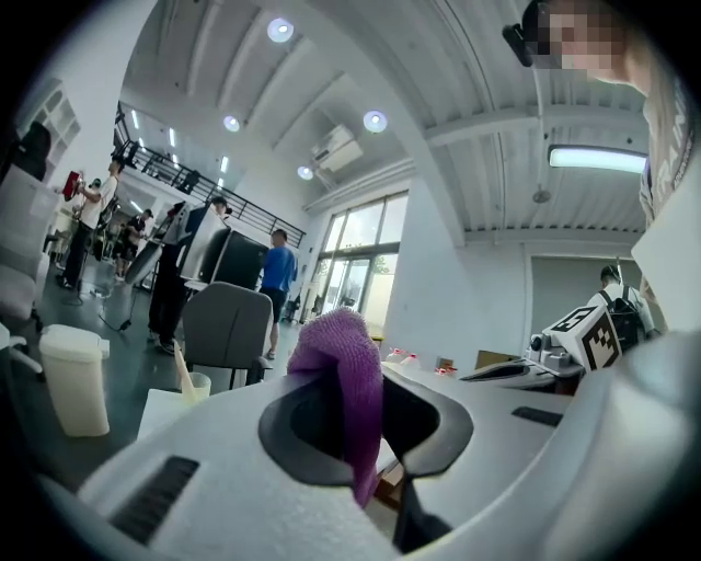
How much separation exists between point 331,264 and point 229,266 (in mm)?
4159

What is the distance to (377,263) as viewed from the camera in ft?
13.693

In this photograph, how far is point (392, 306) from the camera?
328.6cm

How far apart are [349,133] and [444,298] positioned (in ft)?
15.448

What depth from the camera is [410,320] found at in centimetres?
296.8

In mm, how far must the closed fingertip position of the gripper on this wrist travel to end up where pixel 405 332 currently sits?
3101

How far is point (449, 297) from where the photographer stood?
103.56 inches

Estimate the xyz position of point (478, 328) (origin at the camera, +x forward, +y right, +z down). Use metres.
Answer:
(2.201, 1.896, 0.698)

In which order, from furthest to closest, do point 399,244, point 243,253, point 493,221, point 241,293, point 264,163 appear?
point 264,163 > point 399,244 > point 493,221 > point 243,253 > point 241,293

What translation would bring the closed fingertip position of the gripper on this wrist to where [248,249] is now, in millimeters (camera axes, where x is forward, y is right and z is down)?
(1128, -909, -338)

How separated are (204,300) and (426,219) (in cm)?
382.3

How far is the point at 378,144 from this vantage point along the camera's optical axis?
3894mm

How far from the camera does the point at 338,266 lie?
197.63 inches

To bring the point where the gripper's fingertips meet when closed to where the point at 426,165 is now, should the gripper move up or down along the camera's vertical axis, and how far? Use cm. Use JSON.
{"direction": "up", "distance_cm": 124.5}

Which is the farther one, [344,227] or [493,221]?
[344,227]

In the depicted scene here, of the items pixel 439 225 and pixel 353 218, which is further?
pixel 353 218

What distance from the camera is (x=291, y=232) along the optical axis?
20.891ft

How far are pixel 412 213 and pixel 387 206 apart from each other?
1.202 m

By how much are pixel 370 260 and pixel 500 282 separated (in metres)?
2.925

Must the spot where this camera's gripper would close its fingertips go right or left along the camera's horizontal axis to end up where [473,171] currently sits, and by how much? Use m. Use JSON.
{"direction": "right", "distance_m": 1.381}

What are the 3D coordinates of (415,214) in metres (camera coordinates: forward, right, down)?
(3.568, 1.383, -1.600)

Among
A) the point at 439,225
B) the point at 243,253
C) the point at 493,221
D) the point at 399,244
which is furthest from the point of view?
the point at 399,244

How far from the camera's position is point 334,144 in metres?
3.888

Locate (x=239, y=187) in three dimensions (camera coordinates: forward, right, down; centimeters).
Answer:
(468.4, -409.5, -336.0)

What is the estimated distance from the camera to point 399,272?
3435mm

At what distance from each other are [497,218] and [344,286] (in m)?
3.798
